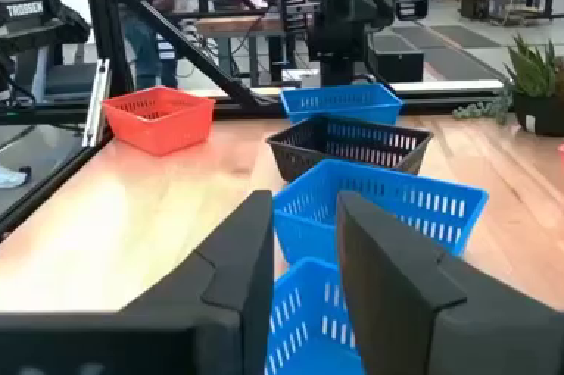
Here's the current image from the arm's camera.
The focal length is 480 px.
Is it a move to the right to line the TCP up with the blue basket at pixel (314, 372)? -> Yes
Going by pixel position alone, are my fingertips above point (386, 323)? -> Yes
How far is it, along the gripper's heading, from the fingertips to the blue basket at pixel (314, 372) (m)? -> 0.129 m
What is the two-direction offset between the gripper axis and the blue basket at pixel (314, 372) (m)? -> Right by 0.020 m, down by 0.187 m
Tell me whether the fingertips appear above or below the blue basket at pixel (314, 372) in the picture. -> Above
